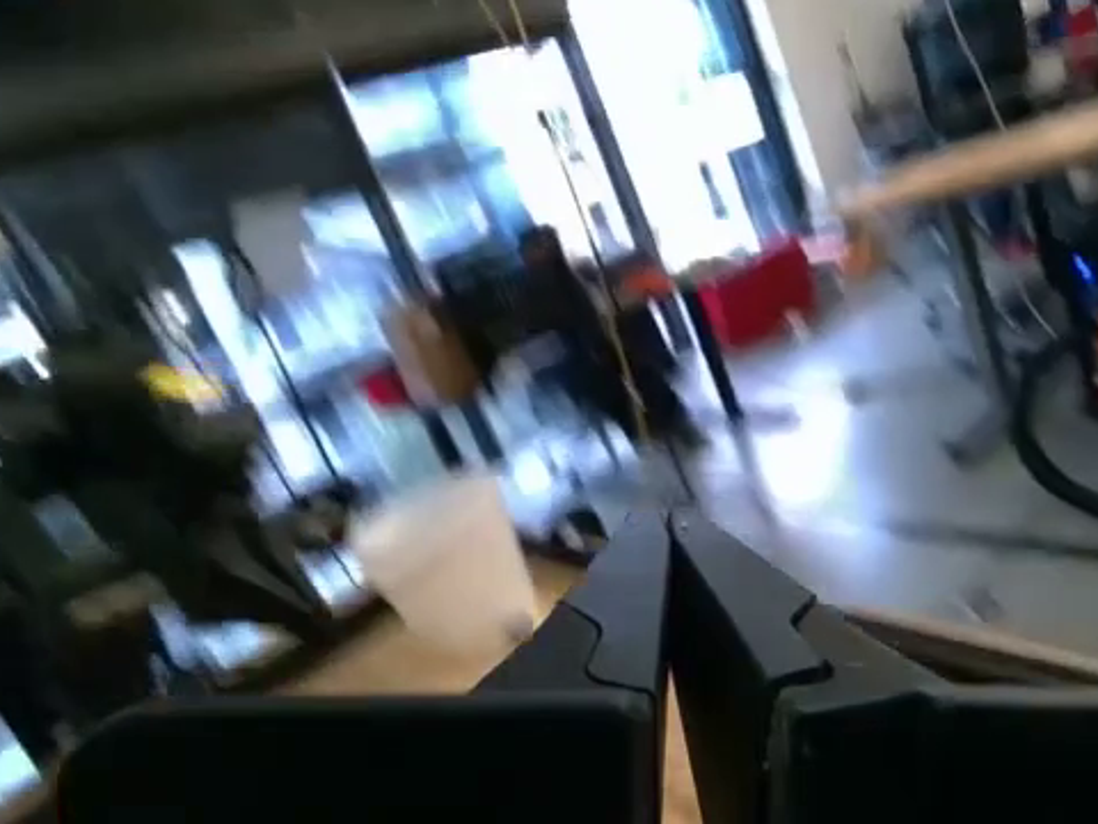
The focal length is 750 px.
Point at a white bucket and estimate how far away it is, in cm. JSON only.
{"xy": [438, 550], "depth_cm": 60.1}
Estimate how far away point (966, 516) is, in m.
2.11
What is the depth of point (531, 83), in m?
4.10
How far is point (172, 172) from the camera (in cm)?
330.7
